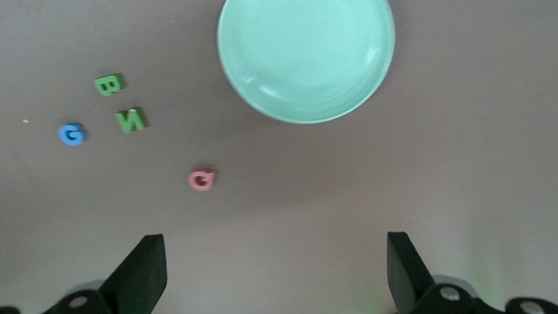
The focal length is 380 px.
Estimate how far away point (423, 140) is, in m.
0.495
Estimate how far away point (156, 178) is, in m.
0.543
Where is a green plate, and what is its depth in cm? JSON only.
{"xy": [306, 37], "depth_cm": 44.5}
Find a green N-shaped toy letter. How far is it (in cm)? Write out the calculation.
Location: (131, 120)
Edges: (119, 123), (144, 117)
Size in the image = √((144 - 119)² + (123 - 117)²) = 26 px
Physical size ≈ 3.5 cm
Distance = focal length × physical size / size in the image = 380 × 3.5 / 26 = 51.2 cm
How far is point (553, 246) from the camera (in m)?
0.550
